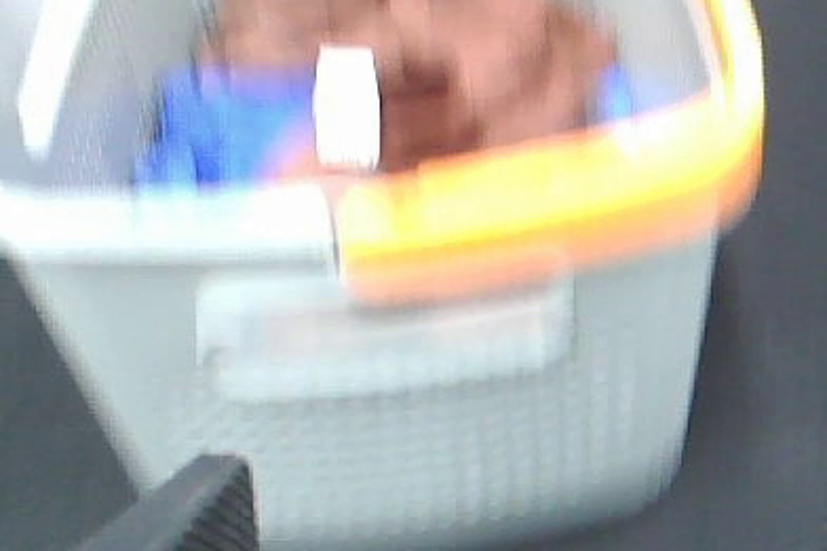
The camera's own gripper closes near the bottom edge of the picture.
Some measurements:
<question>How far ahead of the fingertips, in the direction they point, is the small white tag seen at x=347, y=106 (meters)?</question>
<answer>0.361m.</answer>
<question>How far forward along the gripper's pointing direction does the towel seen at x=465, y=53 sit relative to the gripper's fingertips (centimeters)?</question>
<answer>The towel seen at x=465, y=53 is 43.6cm ahead.</answer>
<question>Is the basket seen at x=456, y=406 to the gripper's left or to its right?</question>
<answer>For the basket seen at x=456, y=406, it's left.</answer>
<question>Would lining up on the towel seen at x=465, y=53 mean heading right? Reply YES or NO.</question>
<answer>NO</answer>
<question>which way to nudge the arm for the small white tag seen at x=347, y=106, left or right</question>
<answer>For the small white tag seen at x=347, y=106, it's left.</answer>
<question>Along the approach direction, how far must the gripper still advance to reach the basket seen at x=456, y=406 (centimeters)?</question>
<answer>Still 22.4cm.</answer>
